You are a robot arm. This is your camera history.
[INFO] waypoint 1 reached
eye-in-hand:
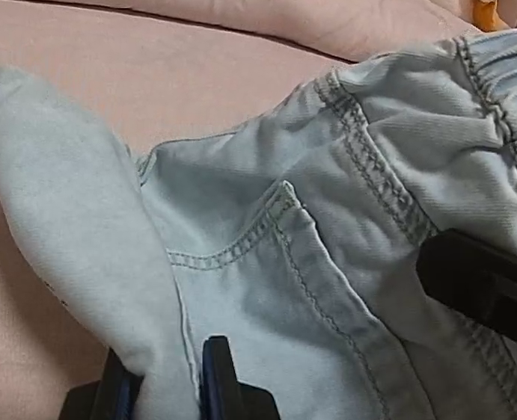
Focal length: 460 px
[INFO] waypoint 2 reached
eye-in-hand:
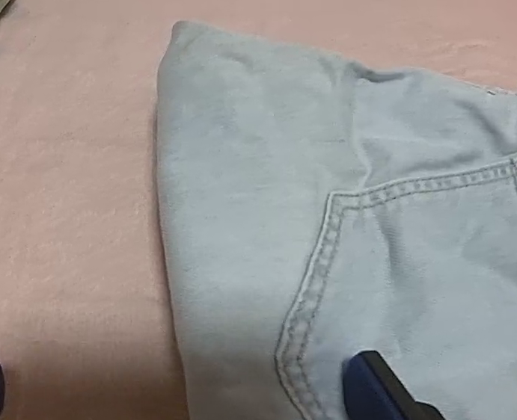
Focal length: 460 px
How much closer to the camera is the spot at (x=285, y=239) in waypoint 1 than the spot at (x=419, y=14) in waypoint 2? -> 12.6 cm
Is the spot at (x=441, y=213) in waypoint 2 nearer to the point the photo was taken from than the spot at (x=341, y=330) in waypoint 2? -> no
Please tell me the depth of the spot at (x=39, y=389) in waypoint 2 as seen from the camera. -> 10.8 cm
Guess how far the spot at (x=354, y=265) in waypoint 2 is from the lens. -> 11.9 cm
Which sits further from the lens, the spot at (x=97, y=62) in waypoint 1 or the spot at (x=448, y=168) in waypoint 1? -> the spot at (x=97, y=62) in waypoint 1
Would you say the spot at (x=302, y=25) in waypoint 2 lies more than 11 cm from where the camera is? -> yes
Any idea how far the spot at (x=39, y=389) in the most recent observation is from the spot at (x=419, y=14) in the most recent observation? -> 29.0 cm
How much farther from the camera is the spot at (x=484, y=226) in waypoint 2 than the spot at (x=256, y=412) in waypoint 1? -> 4.9 cm
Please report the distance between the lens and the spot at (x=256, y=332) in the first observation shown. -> 13.7 cm
